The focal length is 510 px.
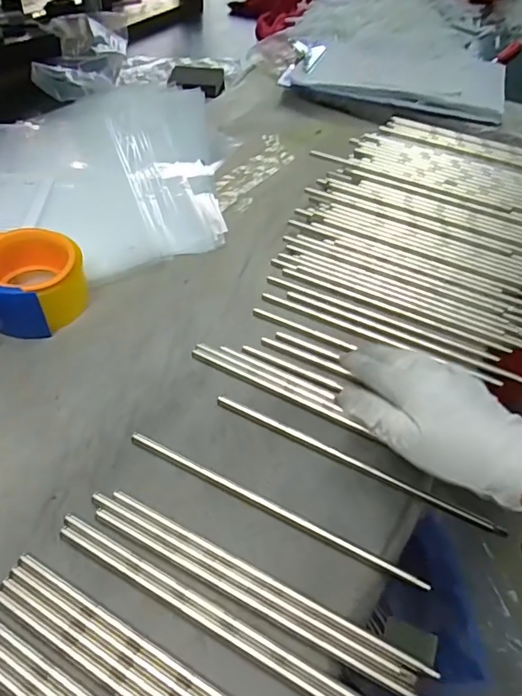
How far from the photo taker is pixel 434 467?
0.308 m

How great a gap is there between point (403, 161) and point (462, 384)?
34.1 cm

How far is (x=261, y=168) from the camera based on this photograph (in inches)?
26.08

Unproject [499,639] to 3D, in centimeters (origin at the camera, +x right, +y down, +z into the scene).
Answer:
(39.8, 48.7, 85.3)

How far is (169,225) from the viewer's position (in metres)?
0.559

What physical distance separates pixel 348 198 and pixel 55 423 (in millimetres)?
379

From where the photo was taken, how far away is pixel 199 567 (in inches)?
12.66

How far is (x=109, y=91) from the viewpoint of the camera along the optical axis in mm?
737

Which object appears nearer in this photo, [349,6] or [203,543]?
[203,543]

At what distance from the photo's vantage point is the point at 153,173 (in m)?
0.633

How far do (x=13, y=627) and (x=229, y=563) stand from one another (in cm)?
12.9

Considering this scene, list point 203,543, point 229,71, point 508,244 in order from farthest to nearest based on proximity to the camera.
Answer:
1. point 229,71
2. point 508,244
3. point 203,543

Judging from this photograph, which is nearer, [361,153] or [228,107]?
[361,153]

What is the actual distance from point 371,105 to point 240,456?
0.592m

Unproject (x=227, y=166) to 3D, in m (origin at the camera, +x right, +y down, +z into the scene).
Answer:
(-0.044, -0.236, 0.665)

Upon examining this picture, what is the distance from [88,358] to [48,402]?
0.174ft

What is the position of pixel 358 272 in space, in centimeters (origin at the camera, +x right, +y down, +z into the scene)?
(9.8, -7.6, 51.4)

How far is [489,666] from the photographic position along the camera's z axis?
86.3 centimetres

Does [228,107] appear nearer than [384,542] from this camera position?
No

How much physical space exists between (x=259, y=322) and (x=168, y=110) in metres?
0.417

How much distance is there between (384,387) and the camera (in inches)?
13.60

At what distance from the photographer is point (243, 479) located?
367 mm

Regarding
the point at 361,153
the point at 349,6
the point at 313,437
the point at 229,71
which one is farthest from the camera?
the point at 349,6
